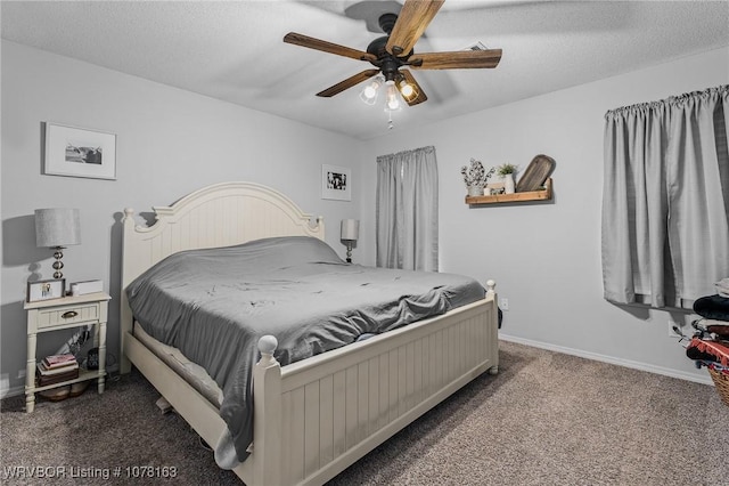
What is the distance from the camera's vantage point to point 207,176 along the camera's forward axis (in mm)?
3221

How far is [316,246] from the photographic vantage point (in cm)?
354

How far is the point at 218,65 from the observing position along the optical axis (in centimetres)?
262

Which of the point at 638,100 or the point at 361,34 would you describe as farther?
the point at 638,100

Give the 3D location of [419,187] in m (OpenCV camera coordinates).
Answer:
(0.66, -0.66, 4.05)

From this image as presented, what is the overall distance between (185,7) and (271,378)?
6.87ft

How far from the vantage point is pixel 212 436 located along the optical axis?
1.43 m

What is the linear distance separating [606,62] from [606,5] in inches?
30.4

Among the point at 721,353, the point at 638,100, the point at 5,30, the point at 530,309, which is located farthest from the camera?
the point at 530,309

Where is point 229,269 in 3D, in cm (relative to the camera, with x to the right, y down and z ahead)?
(-108, 21, 273)

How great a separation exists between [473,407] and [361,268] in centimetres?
153

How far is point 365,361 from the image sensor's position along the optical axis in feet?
5.13

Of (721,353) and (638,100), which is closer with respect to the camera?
(721,353)

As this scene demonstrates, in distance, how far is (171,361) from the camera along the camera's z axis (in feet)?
6.31

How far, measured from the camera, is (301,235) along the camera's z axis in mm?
3760

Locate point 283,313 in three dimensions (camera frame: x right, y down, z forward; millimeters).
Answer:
(-356, 306, 1492)

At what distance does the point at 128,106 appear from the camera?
109 inches

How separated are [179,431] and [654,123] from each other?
3.76 meters

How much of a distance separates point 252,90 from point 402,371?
2.71m

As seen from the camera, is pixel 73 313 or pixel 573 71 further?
pixel 573 71

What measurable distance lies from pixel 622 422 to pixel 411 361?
1.26m

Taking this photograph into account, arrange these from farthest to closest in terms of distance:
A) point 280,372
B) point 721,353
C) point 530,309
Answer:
point 530,309 → point 721,353 → point 280,372

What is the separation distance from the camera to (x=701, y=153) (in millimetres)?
2387
